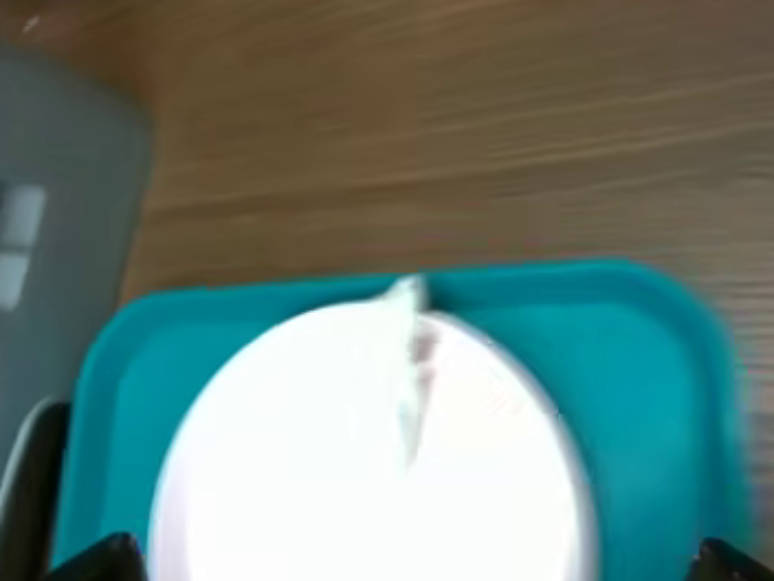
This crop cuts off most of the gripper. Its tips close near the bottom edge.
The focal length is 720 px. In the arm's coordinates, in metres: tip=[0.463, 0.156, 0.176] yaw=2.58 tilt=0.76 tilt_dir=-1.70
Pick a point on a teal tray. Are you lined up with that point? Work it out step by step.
Teal tray: pixel (621, 342)
Going straight down, the gripper lands at: (591, 526)
Gap right in the picture ≈ 0.012 m
Gap up in the picture ≈ 0.067 m
Picture right, in the arm's axes = (cos(yaw), sin(yaw)) = (cos(2.58), sin(2.58)) = (-0.846, 0.533)
Picture up, in the arm's axes = (-sin(yaw), cos(yaw)) = (-0.533, -0.846)
Move = gap right · picture right + gap up · picture up = 0.012 · (-0.846, 0.533) + 0.067 · (-0.533, -0.846) = (-0.046, -0.050) m
Target = tip + move = (0.463, 0.156) + (-0.046, -0.050) = (0.417, 0.106) m
Distance to move = √((-0.046)² + (-0.050)²) = 0.068 m
Lined up (within 0.02 m)? 0.068 ≥ 0.02, so no
